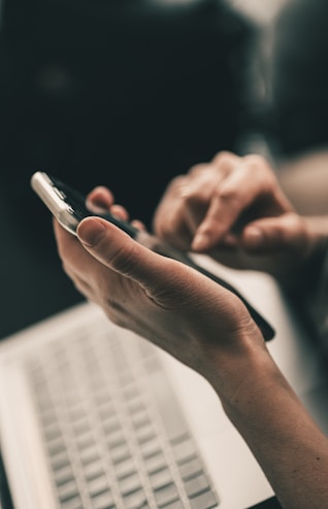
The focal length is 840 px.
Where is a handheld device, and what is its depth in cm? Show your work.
Pixel: (78, 210)
Edges: (31, 179), (274, 332)
Size in the image = √((274 - 31)² + (332 - 179)²) = 287 px
Physical size ≈ 14.5 cm
Depth = focal length × physical size / size in the image = 840 × 14.5 / 287 = 42.4 cm
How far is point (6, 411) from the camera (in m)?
0.53
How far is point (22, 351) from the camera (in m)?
0.58
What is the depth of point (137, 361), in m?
0.55
